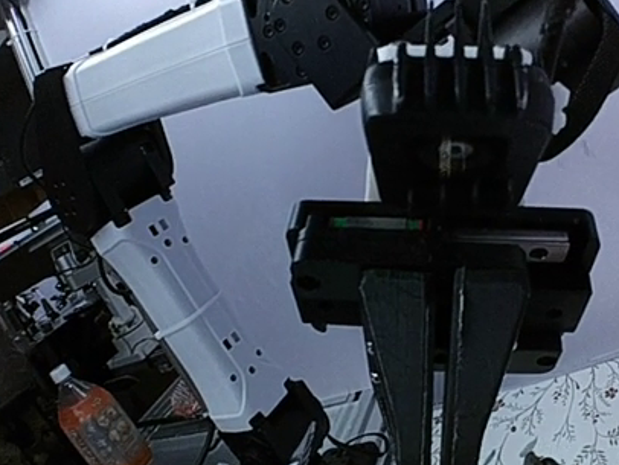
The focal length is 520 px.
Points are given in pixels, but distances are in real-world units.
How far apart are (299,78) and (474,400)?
0.524 feet

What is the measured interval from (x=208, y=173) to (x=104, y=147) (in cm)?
27.1

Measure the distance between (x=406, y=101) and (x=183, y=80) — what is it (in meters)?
0.216

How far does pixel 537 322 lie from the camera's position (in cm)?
16.9

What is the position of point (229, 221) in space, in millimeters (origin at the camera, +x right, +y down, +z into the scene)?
(-100, -13, 645)

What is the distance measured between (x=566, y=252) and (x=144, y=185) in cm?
31.7

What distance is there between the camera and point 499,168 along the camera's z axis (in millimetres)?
103

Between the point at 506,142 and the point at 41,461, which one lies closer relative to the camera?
the point at 506,142

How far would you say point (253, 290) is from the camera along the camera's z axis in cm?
66.9

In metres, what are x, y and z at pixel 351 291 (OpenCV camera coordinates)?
(0.013, 0.019, 0.163)

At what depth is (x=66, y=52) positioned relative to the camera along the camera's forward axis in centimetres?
64.0

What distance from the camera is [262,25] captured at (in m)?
0.226

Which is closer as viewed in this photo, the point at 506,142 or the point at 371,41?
the point at 506,142

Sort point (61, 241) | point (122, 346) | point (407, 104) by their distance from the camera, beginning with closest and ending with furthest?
point (407, 104) → point (61, 241) → point (122, 346)

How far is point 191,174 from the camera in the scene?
640 millimetres

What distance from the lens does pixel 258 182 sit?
61.1 cm

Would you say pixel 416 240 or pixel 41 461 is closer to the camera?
pixel 416 240

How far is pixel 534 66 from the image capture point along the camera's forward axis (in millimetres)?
81

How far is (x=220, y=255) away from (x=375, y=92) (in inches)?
23.43

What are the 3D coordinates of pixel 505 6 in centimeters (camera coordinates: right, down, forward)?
(7.3, -8.7, 17.5)

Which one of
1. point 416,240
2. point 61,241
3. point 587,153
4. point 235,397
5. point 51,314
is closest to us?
point 416,240

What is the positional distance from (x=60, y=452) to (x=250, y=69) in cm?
300.3

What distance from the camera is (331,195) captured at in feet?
1.915
